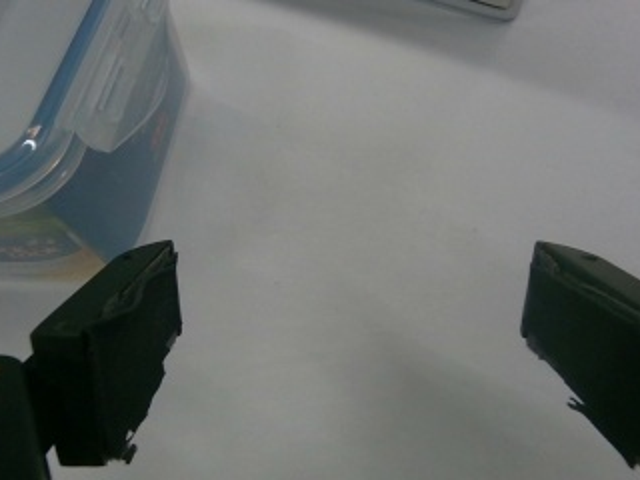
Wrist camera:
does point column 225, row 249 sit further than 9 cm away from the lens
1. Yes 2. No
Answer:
1.
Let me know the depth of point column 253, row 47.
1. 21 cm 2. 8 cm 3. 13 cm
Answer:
1.
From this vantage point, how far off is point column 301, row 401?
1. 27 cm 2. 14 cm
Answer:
2.
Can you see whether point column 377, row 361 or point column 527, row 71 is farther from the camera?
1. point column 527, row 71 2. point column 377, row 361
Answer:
1.
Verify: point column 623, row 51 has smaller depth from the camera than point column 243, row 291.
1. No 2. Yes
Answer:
1.
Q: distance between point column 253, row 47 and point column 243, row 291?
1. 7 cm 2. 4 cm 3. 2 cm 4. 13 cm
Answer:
4.
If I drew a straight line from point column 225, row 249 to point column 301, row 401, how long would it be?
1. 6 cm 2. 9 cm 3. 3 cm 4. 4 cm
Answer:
1.
